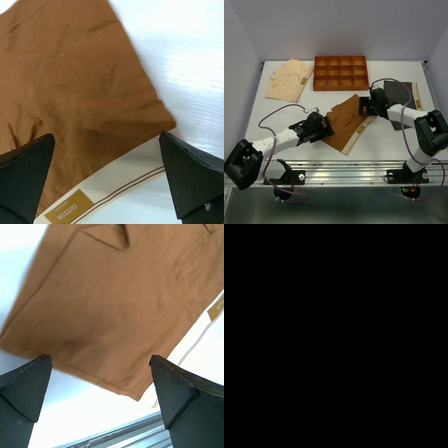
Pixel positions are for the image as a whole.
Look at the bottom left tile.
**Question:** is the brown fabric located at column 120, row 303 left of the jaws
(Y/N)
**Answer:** N

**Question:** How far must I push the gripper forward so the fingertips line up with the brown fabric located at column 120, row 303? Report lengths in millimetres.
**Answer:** Approximately 50 millimetres.

